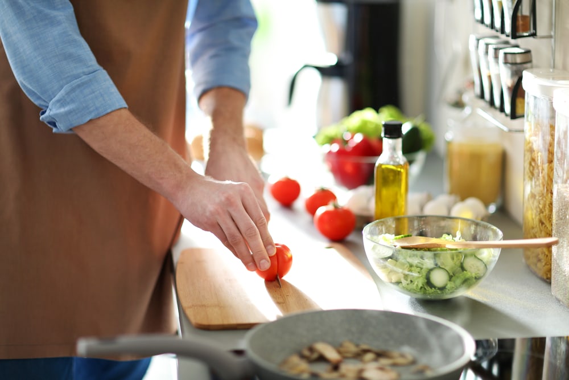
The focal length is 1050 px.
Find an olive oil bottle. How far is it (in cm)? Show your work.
Pixel: (391, 174)
Endpoints: (388, 216), (393, 121)
Span in pixels = sqrt((393 - 388)**2 + (216 - 121)**2) = 95 px
Real span ~ 18.2 cm
Distance = focal length * real span / span in pixels = 1050 * 18.2 / 95 = 201.2 cm
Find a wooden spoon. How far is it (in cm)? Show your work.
Pixel: (473, 244)
Endpoints: (392, 242), (557, 242)
Span in pixels = 557 - 392 = 165 px
Real span ~ 26.6 cm
Distance = focal length * real span / span in pixels = 1050 * 26.6 / 165 = 169.3 cm
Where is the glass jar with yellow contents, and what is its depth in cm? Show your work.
Pixel: (474, 159)
Endpoints: (467, 108), (490, 212)
Span in pixels = sqrt((490 - 467)**2 + (212 - 108)**2) = 107 px
Real span ~ 23.2 cm
Distance = focal length * real span / span in pixels = 1050 * 23.2 / 107 = 227.7 cm
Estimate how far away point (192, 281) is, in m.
1.84
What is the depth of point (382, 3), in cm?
310.7
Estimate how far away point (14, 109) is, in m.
1.93
